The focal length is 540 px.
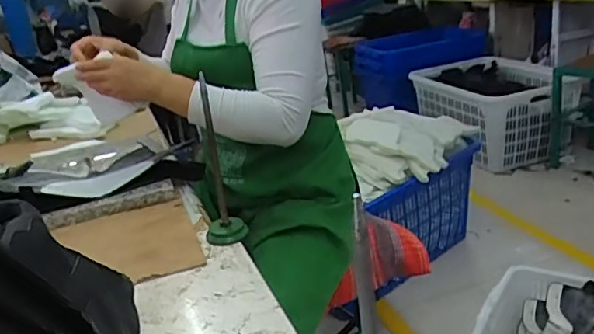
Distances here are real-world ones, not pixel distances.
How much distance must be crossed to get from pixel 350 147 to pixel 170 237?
971 mm

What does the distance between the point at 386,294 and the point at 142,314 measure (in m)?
1.201

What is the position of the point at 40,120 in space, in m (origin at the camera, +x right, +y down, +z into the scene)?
(-0.690, -0.124, 1.440)

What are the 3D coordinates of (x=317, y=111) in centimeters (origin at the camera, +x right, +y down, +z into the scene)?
(4.2, -11.1, 107.1)

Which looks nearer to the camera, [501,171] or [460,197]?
[460,197]

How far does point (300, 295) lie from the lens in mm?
1028

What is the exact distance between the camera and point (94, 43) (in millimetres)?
1031

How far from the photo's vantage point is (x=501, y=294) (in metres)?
1.360

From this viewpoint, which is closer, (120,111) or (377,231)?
(120,111)

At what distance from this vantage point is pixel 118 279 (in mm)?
625

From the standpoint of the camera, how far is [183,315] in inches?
24.13

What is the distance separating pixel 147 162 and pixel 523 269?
97.3 cm

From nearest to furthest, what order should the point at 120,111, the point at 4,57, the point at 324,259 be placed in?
the point at 120,111
the point at 324,259
the point at 4,57

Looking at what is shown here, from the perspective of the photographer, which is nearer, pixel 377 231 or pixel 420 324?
pixel 377 231

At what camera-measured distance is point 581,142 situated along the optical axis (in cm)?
253.3

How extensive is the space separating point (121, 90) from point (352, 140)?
36.05 inches

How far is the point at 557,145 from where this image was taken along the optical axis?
254.5 centimetres

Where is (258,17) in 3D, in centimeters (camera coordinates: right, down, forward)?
(-6.9, -26.7, 96.0)

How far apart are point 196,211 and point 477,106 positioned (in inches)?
72.70

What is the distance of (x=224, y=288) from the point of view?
2.165ft

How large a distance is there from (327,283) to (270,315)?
1.446 feet

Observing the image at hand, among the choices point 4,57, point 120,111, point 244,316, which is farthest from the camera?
point 4,57

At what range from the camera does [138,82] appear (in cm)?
88.5
